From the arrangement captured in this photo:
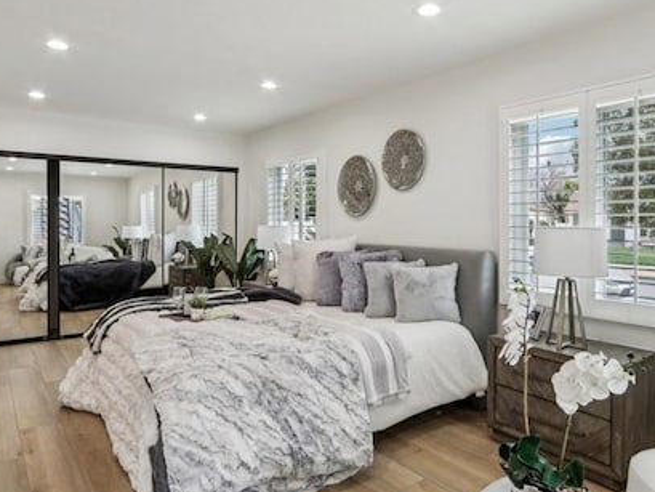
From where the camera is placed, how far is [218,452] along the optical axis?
2.18 m

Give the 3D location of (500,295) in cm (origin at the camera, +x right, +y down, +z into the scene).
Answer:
(124, 35, 340)

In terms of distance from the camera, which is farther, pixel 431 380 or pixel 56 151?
pixel 56 151

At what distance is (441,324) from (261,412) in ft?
4.73

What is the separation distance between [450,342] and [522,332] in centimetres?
166

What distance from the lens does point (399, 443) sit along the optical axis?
296cm

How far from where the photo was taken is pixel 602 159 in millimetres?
2743

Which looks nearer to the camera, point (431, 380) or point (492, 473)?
point (492, 473)

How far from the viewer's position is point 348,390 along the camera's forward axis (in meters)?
2.63

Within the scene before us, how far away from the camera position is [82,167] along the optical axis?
18.6 ft

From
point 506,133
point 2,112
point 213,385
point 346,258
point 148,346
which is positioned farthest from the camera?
point 2,112

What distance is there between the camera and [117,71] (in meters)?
3.97

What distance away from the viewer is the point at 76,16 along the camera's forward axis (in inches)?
116

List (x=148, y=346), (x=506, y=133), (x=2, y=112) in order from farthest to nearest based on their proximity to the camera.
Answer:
1. (x=2, y=112)
2. (x=506, y=133)
3. (x=148, y=346)

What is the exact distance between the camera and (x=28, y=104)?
5.14 metres

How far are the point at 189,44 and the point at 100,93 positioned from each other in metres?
1.78

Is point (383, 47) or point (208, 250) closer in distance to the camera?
point (383, 47)

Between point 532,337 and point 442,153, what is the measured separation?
1.67m

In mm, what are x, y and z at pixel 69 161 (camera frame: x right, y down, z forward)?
(-2839, -948, 5561)

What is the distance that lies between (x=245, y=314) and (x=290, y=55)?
1.90 meters

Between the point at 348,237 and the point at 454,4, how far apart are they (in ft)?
8.34

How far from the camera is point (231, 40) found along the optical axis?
3.27 meters

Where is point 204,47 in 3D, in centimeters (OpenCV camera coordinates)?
(-85, -139, 340)
